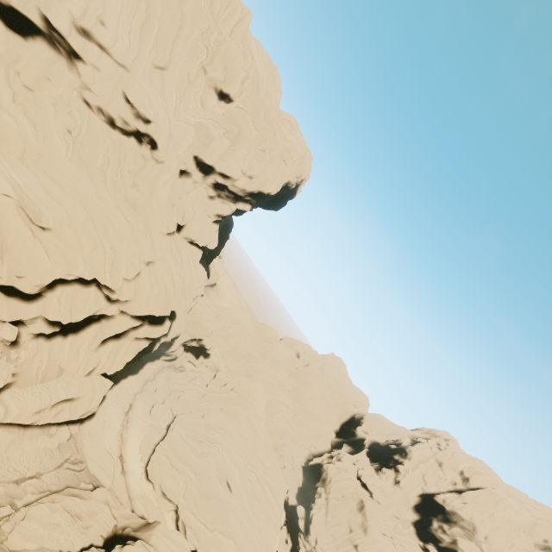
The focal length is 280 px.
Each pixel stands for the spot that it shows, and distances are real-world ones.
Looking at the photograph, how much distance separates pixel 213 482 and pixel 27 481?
854 inches

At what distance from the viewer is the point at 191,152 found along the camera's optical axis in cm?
3127

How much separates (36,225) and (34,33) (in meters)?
16.5

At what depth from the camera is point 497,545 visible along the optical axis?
152ft

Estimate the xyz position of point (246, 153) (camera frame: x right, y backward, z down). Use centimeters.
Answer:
(-363, -3366, -1499)

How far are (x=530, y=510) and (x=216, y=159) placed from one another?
87.5m

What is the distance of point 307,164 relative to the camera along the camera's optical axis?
4097 cm

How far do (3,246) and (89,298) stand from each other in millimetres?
7051

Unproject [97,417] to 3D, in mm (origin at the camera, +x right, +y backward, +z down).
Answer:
(-22223, -34438, 17595)

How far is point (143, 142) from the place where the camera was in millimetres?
29297

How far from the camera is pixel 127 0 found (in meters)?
25.5

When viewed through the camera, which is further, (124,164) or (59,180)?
(124,164)

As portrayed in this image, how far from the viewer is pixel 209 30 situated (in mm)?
32219

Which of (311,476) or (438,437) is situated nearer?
(311,476)

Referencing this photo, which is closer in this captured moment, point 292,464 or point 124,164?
point 124,164

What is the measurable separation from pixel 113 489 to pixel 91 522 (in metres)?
12.0

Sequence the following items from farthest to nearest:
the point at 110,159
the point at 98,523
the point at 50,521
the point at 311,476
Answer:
1. the point at 311,476
2. the point at 110,159
3. the point at 98,523
4. the point at 50,521

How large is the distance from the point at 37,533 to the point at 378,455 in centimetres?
6398

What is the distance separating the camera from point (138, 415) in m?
39.9

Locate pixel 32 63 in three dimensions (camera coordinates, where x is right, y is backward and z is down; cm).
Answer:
(-2099, -2378, -1832)

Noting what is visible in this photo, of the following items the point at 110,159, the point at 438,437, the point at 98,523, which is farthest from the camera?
the point at 438,437

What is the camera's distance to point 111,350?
30.2 m

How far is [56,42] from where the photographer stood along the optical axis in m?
23.6
